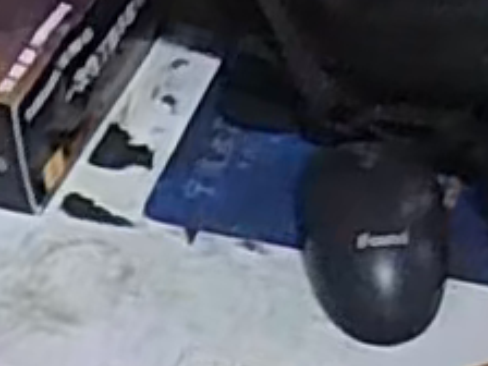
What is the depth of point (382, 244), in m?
0.558
